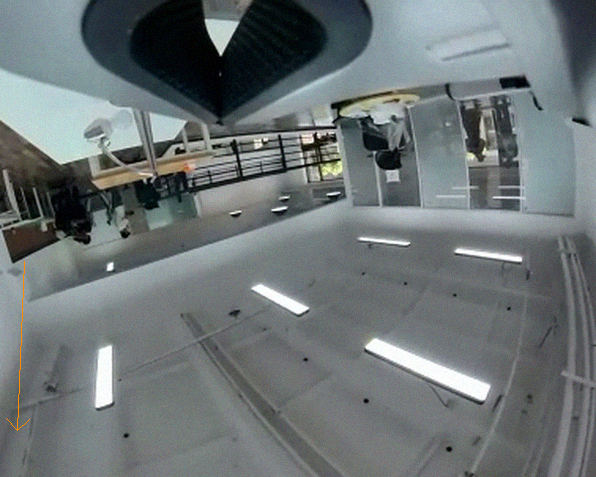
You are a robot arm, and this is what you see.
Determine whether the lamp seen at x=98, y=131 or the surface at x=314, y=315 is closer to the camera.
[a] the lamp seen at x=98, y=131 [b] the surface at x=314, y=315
a
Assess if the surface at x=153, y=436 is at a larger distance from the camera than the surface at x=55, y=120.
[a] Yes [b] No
a
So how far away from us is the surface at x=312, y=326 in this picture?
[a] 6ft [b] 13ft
b
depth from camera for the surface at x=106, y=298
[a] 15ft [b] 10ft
b
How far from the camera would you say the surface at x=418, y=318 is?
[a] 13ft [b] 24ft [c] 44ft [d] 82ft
a
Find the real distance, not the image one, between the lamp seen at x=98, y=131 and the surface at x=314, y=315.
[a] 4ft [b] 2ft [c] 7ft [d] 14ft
d
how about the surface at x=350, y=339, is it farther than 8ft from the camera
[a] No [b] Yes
b
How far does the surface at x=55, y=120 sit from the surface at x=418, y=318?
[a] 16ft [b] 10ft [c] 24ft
a
